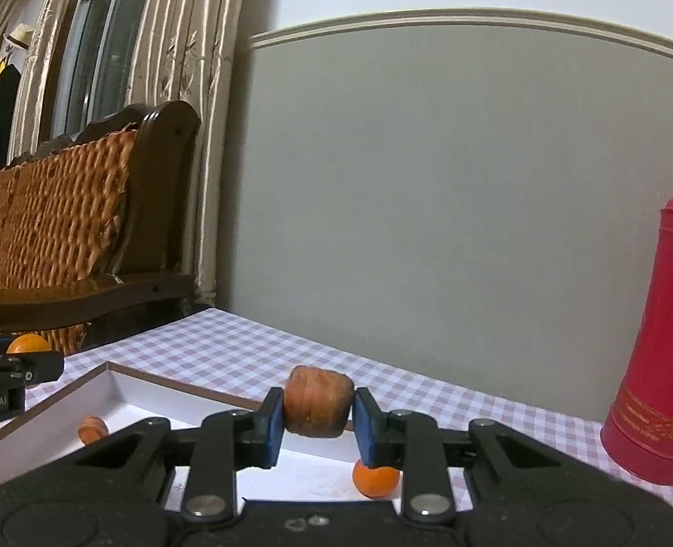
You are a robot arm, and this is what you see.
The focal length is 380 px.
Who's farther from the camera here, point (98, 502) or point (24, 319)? Point (24, 319) is further away.
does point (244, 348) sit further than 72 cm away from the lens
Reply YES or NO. NO.
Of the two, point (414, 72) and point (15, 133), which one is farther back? Point (15, 133) is further.
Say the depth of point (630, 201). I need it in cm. Close to 39.1 cm.
